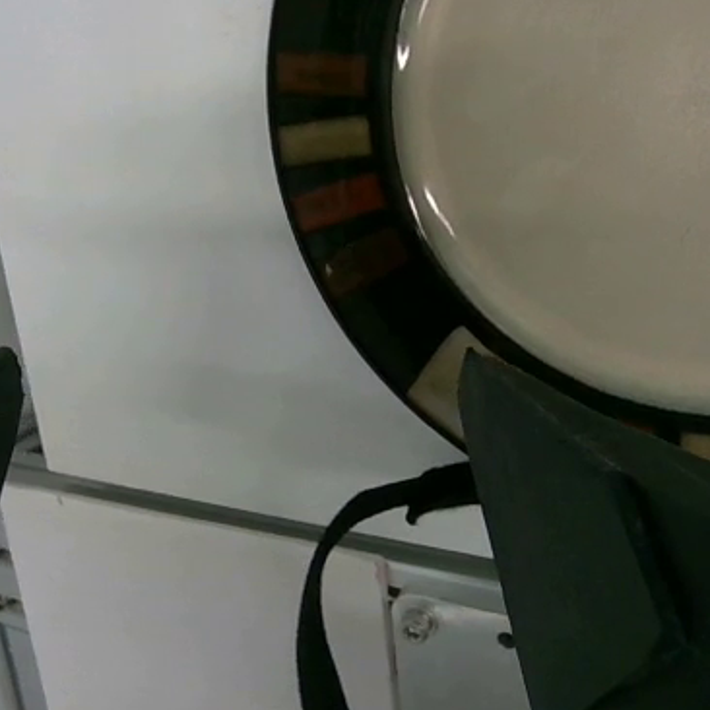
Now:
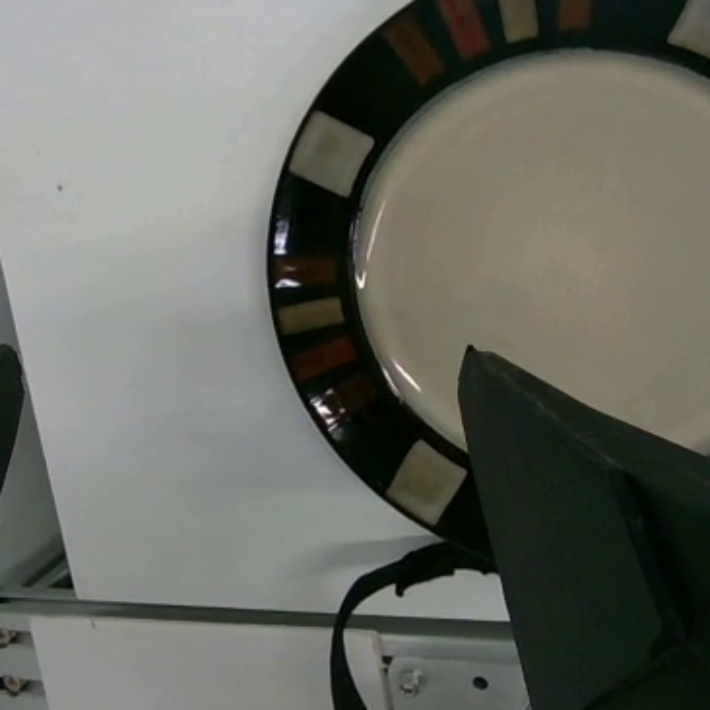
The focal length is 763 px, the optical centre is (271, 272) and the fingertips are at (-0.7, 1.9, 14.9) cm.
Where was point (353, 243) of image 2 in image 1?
[392, 35]
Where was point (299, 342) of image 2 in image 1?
[306, 177]
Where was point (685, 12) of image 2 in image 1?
out of view
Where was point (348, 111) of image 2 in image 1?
out of view
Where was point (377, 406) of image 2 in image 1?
[406, 275]
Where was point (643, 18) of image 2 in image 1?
out of view
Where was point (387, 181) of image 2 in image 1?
out of view
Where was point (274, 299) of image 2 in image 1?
[275, 114]
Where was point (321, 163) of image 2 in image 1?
out of view
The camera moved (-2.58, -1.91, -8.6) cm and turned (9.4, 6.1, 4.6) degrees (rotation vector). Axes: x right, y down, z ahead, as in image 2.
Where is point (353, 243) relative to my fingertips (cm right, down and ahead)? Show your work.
Match in image 1: (392, 35)
Lens distortion: small
With the camera's turn undone = (392, 35) rotated by (-9.4, -6.1, -4.6) degrees = (293, 163)
Parallax in y = 163 - 243 = -80 px
Pixels from centre = 163 - 272 = -109 px
Depth = (focal length * move down - pixels from centre * move ahead) / parallax = (763 * (-1.91) - (-109) * (-8.6)) / (-80) = (-1457.33 - 937.4) / (-80) = -2394.73 / (-80) = 29.9 cm
Right of the camera = (x - centre x) * depth / focal length = (353 - 271) * 29.9 / 763 = 3.2 cm
Down from the camera = (y - centre y) * depth / focal length = (243 - 272) * 29.9 / 763 = -1.1 cm
From the fingertips = (right, down, depth) - fingertips = (3.2, -1.1, 29.9) - (-0.7, 1.9, 14.9) = (3.9, -3.0, 15.0) cm
Between the fingers? no
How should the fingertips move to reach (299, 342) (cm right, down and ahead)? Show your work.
Match in image 1: (306, 177)
Lens distortion: small
With the camera's turn undone = (306, 177) rotated by (-9.4, -6.1, -4.6) degrees = (222, 303)
Parallax in x = 222 - 299 = -77 px
Pixels from centre = 222 - 271 = -49 px
Depth = (focal length * move right - pixels from centre * move ahead) / parallax = (763 * (-2.58) - (-49) * (-8.6)) / (-77) = (-1968.54 - 421.4) / (-77) = -2389.94 / (-77) = 31.0 cm
Right of the camera = (x - centre x) * depth / focal length = (299 - 271) * 31.0 / 763 = 1.1 cm
Down from the camera = (y - centre y) * depth / focal length = (342 - 272) * 31.0 / 763 = 2.8 cm
From the fingertips = (right, down, depth) - fingertips = (1.1, 2.8, 31.0) - (-0.7, 1.9, 14.9) = (1.8, 0.9, 16.1) cm
Between the fingers? no
